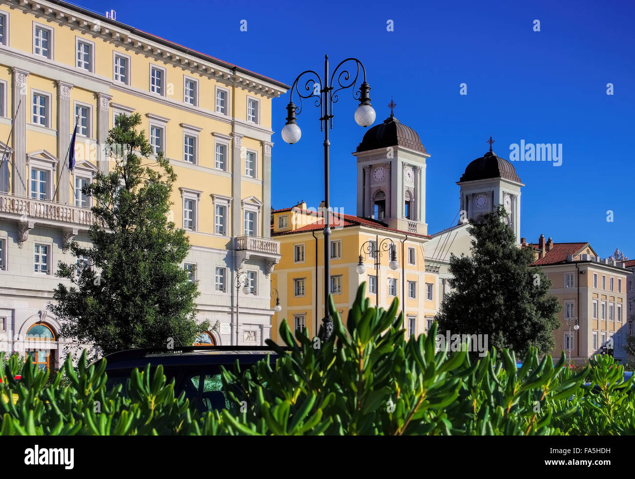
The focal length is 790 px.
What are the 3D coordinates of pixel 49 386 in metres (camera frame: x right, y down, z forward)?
(-0.88, 0.48, 2.59)

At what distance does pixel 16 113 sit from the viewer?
3744cm

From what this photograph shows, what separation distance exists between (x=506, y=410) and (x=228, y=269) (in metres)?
45.1

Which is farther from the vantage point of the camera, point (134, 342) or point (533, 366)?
point (134, 342)

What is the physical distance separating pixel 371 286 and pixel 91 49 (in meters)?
28.4

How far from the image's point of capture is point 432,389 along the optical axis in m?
1.99

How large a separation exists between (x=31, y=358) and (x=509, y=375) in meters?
1.83

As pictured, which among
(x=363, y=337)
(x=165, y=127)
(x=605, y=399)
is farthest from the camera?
(x=165, y=127)

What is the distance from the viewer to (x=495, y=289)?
41031mm

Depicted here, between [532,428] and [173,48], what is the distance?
148 feet

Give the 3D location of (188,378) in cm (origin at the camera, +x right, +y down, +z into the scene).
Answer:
(-105, 114, 644)

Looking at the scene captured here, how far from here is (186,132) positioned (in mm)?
45812

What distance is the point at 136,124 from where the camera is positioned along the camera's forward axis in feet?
86.9

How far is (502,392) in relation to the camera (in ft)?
8.18

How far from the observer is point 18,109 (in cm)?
3750

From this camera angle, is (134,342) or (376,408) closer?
(376,408)

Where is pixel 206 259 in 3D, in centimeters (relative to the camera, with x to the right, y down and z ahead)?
(-641, 117, 4566)

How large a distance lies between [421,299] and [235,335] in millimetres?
24388

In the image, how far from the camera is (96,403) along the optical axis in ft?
8.47

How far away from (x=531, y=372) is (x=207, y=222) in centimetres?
4445

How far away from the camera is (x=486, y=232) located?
42062 mm
